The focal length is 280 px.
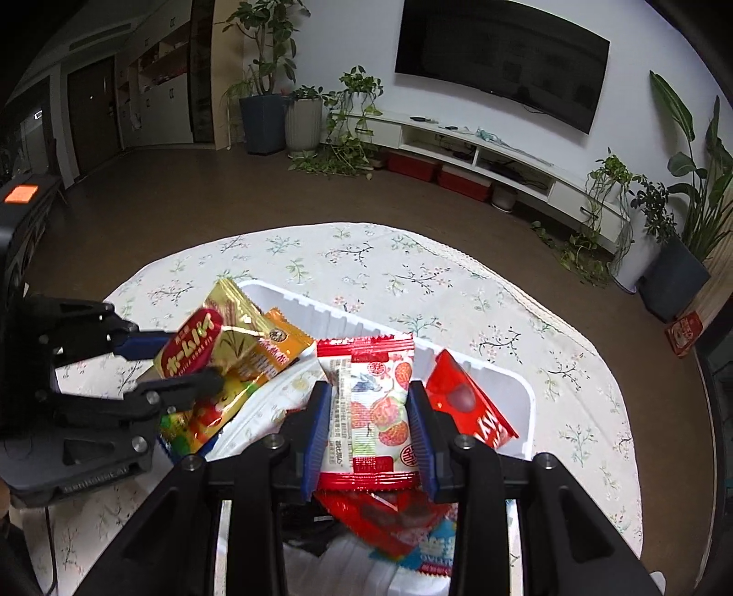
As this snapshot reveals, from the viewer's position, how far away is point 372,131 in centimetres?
144.3

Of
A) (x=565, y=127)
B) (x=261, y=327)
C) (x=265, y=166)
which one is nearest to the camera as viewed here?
(x=261, y=327)

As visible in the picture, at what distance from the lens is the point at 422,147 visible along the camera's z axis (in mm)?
1500

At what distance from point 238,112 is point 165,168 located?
33.07 inches

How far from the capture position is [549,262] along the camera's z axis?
48.65 inches

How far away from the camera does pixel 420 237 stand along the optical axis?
33.3 centimetres

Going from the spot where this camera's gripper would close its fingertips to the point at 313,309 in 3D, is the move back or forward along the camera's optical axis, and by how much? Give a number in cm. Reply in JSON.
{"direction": "forward", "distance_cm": 8.3}

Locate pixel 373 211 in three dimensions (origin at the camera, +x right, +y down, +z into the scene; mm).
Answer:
(31, -537, 1335)

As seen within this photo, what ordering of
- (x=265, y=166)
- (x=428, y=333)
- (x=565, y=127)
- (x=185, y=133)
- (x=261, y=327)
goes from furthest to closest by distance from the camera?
(x=185, y=133)
(x=265, y=166)
(x=565, y=127)
(x=428, y=333)
(x=261, y=327)

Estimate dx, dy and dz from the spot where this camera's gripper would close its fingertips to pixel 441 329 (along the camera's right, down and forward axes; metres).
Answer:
(0.065, -0.026, 0.116)

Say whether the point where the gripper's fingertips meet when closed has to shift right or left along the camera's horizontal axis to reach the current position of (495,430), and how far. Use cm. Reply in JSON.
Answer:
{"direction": "right", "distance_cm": 6.3}

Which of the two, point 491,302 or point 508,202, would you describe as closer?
point 491,302

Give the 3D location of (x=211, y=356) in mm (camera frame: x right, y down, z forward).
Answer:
(-82, 20, 131)

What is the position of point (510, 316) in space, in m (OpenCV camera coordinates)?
(0.148, -0.003, 0.265)

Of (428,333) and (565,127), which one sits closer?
(428,333)

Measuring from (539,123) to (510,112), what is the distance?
193 mm

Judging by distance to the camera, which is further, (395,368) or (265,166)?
(265,166)

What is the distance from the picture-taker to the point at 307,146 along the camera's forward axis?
173.2 centimetres

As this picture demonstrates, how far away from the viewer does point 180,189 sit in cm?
147.8

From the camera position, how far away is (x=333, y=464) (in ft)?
0.341

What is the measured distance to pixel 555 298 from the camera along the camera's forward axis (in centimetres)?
104.9

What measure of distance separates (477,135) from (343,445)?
186.6 centimetres

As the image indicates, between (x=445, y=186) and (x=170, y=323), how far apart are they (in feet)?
5.842

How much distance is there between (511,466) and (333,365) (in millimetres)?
82

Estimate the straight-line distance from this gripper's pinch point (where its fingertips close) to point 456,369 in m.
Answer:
0.048

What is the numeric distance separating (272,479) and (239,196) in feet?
5.493

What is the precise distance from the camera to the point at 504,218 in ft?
4.848
